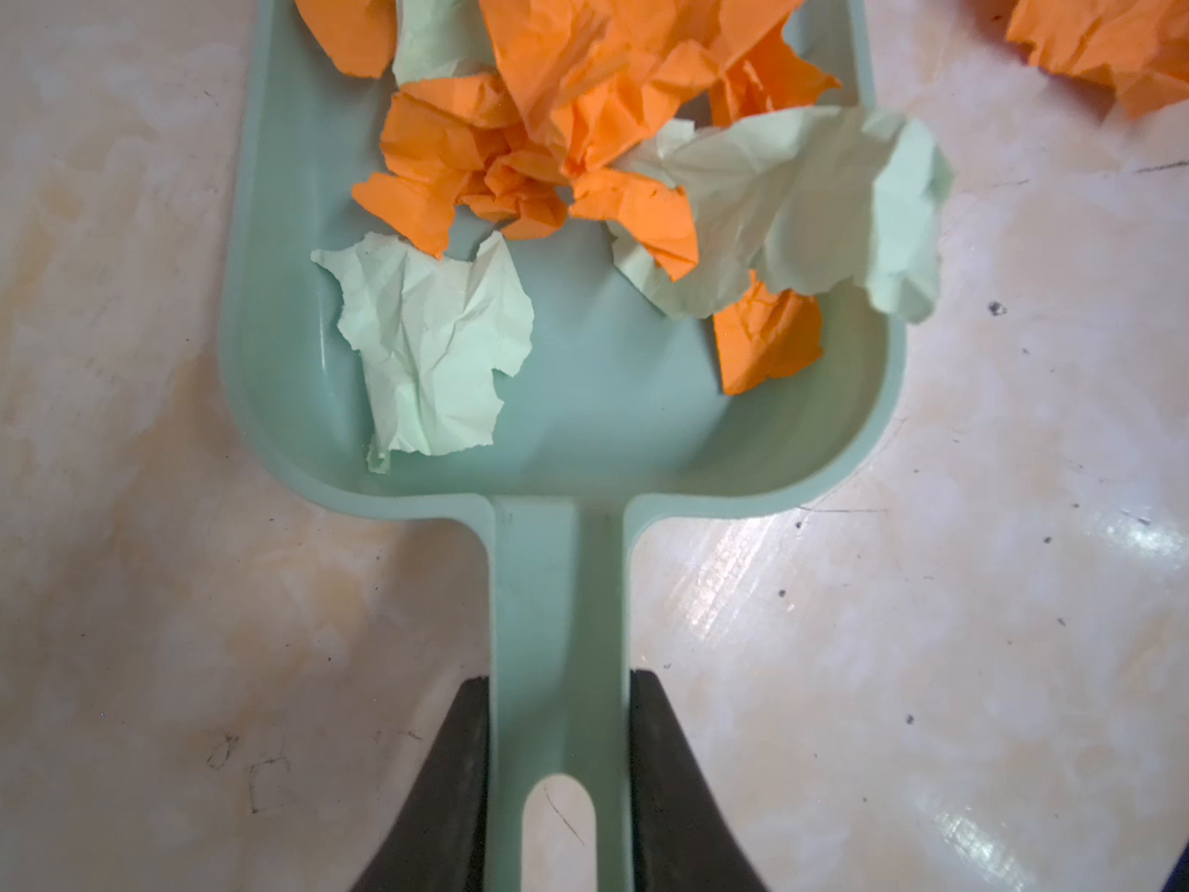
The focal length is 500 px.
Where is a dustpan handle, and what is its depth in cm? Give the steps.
Pixel: (570, 689)
Opposite edges: (490, 695), (627, 695)
Span in the image = 627 - 490 = 137 px
Real span ≈ 2.2 cm
Depth = focal length × real span / span in the image = 500 × 2.2 / 137 = 8.0 cm
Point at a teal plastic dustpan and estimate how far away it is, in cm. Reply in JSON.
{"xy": [625, 444], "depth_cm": 12.8}
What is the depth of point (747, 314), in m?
0.12
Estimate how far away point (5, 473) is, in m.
0.13
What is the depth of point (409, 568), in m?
0.13
